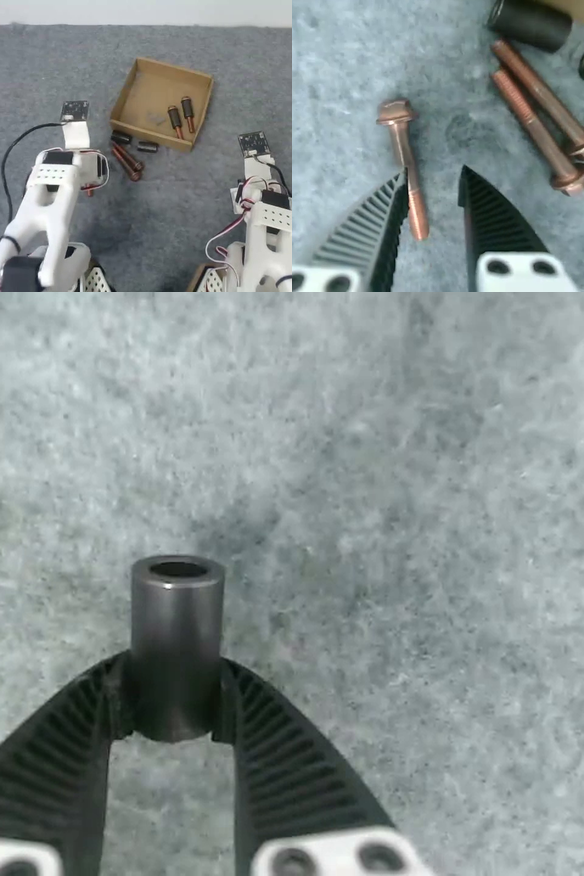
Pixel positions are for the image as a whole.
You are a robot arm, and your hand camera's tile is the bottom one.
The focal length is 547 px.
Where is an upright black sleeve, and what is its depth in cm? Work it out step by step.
Location: (177, 638)
Edges: (175, 742), (178, 555)
Apparent span = sqrt((178 - 175)^2 + (742 - 555)^2) = 187 px
Actual span: about 4.0 cm
Distance = focal length * actual span / apparent span = 547 * 4.0 / 187 = 11.7 cm
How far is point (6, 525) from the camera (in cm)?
12.9
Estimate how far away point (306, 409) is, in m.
0.135
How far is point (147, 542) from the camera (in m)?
0.133
